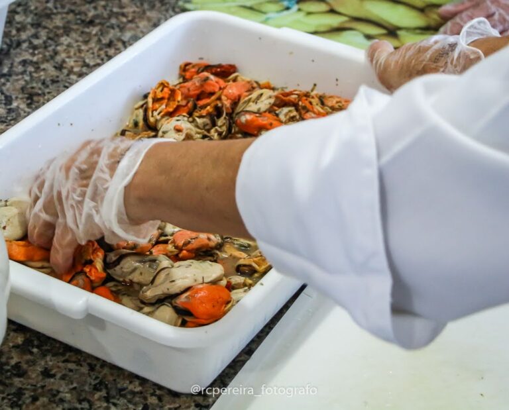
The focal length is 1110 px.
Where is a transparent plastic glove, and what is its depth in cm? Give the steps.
Position in the image: (85, 199)
Opposite edges: (43, 245), (152, 139)
Span in the image = sqrt((152 - 43)^2 + (245 - 139)^2) = 152 px
Real span ≈ 14.0 cm
Distance from the camera = focal length * real span / span in the image = 1110 * 14.0 / 152 = 102.2 cm
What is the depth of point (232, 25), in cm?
138.1
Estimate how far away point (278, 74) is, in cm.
139.2
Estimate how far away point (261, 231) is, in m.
0.797
